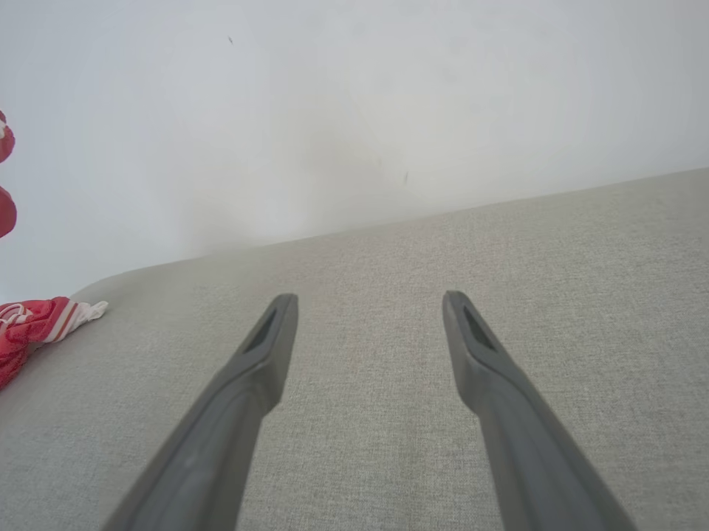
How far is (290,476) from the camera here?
20.6 centimetres

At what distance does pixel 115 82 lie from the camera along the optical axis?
23.38 inches

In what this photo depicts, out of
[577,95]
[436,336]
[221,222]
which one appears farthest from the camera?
[221,222]

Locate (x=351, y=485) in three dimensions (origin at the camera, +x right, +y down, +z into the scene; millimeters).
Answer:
(-2, 121, 189)

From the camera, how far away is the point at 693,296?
0.207 m

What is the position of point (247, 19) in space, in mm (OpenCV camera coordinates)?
(-140, -323, 502)

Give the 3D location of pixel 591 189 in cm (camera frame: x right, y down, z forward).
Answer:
(25.8, -8.4, 37.6)

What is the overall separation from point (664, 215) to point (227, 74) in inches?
22.20

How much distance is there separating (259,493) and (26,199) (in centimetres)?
88.1

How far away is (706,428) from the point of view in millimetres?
149

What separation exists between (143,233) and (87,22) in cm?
35.4

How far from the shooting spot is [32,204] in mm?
784

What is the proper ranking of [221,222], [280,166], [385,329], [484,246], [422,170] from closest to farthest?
[385,329], [484,246], [422,170], [280,166], [221,222]

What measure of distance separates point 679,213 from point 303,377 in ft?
1.103

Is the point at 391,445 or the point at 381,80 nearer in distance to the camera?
the point at 391,445

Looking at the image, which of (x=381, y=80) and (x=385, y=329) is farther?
(x=381, y=80)

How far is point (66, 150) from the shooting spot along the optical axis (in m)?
0.686

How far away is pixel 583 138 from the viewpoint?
47.5 centimetres

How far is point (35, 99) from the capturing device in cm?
64.2

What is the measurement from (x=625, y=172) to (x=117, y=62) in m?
0.759

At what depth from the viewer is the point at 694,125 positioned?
0.431 meters

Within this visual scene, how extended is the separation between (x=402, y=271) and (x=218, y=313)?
194 mm

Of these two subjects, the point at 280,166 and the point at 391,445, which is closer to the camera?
the point at 391,445
